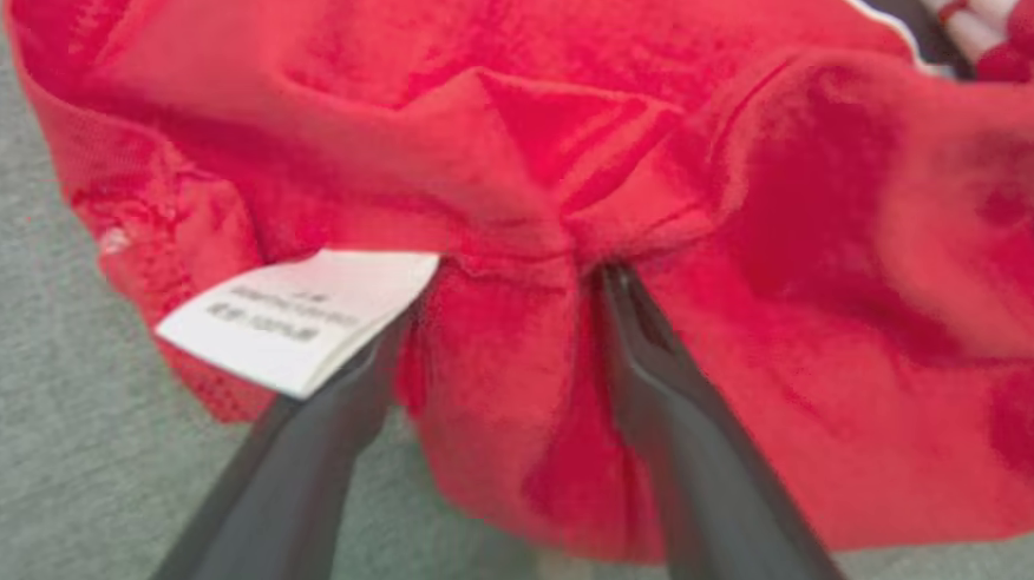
Work out how far the garment at (538,59) is from the camera's viewpoint. (in inches) -> 4 in.
Could you estimate how far the white label is from the camera in inches? -> 3 in.
